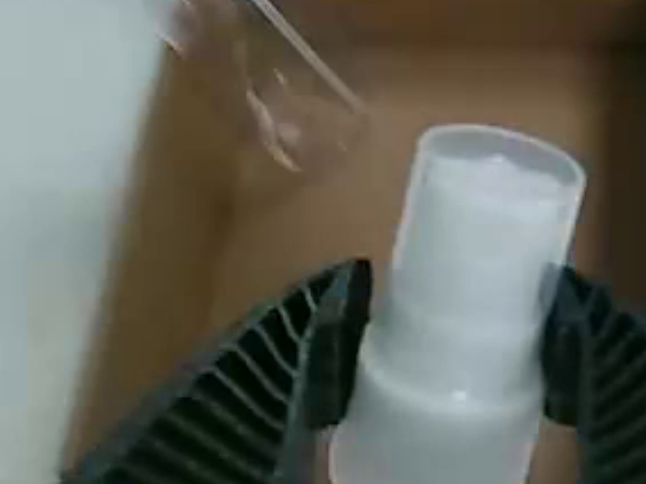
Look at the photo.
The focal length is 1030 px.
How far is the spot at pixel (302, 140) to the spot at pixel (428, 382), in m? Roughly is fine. 0.25 m or so.
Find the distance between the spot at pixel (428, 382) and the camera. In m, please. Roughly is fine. Roughly 0.13 m.
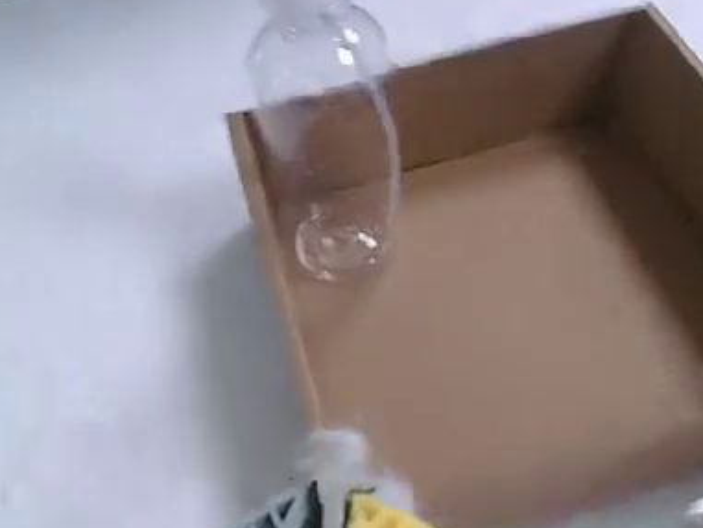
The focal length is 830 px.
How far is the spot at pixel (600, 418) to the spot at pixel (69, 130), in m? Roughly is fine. 0.27 m or so.
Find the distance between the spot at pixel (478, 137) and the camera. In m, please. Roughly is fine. Roughly 0.36 m.
